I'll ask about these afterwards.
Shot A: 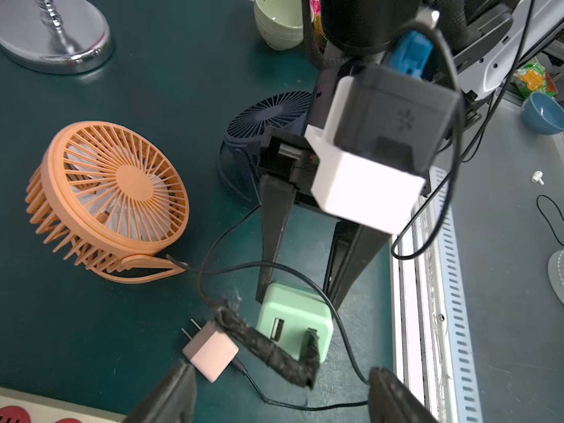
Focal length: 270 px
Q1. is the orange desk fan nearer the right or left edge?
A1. Left

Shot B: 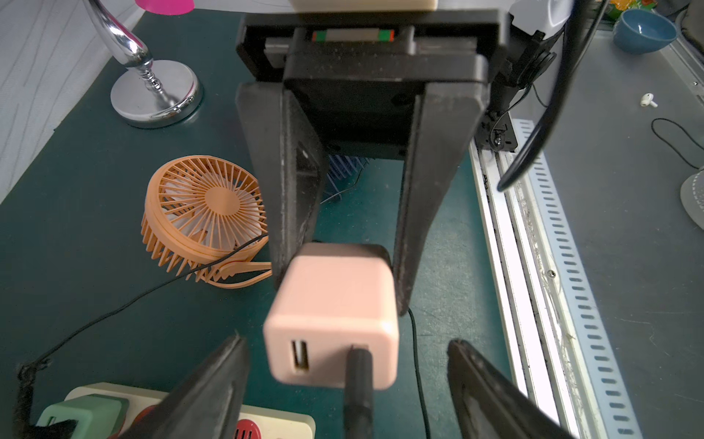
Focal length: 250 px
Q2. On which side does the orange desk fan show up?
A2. Left

